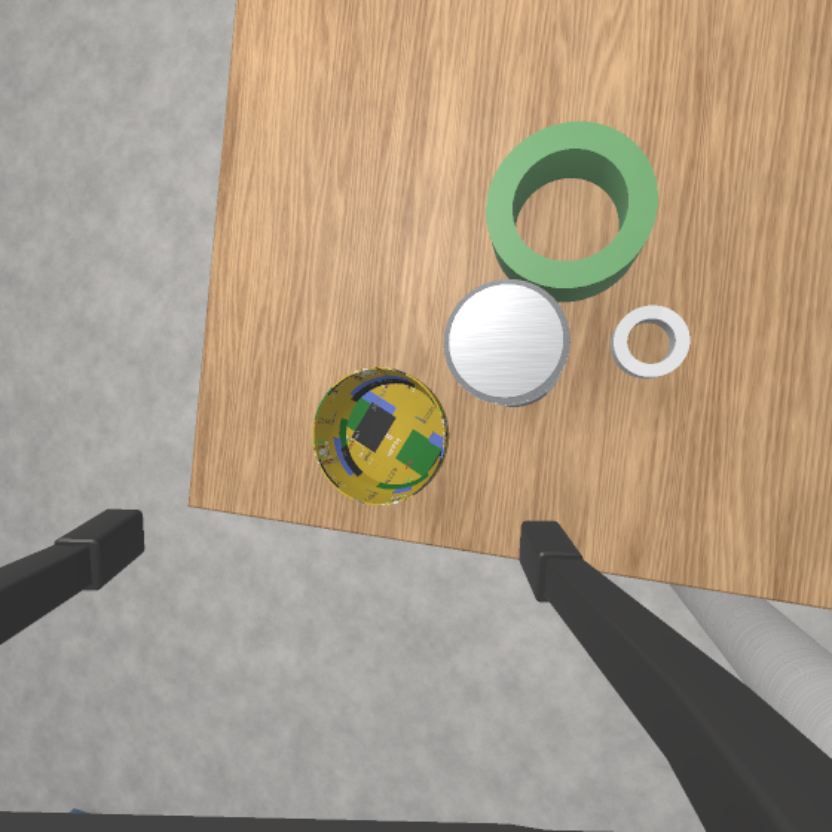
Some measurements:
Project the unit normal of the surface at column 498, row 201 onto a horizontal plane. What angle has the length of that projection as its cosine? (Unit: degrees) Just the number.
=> 90
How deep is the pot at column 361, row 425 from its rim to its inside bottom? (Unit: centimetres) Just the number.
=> 5
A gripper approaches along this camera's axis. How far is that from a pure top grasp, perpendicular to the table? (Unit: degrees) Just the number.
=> 13
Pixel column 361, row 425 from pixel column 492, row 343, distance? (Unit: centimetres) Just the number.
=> 16
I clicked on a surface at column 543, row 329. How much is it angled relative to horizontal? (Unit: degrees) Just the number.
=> 0
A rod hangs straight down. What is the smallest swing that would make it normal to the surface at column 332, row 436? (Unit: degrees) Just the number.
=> 79
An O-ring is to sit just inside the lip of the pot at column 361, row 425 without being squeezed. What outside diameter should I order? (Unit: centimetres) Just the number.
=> 10
